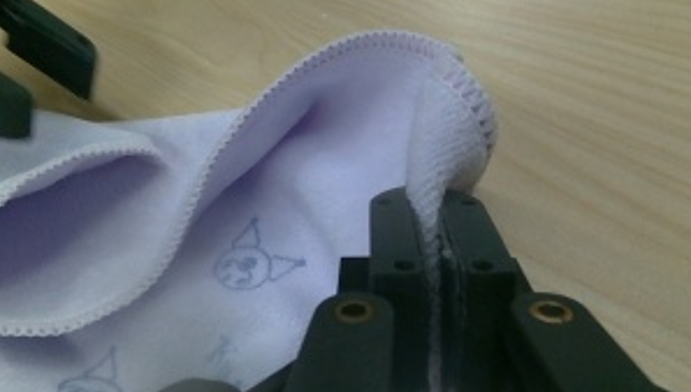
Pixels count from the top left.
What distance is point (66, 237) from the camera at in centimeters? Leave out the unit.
17.3
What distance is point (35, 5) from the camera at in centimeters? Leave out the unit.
20.3
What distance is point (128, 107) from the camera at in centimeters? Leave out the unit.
23.5
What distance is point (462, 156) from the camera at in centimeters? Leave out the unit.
12.1
